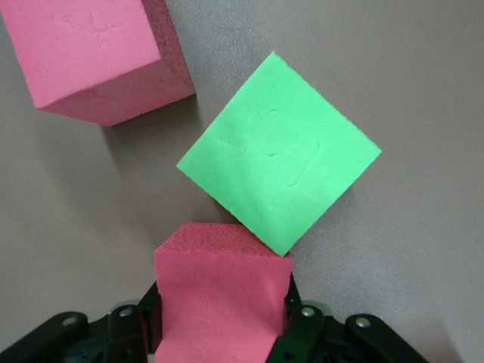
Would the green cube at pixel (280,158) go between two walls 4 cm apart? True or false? false
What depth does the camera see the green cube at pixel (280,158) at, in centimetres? 11.9 cm
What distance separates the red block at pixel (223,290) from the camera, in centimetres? 12.5 cm
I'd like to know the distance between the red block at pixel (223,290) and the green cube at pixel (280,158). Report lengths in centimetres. 6.1 cm
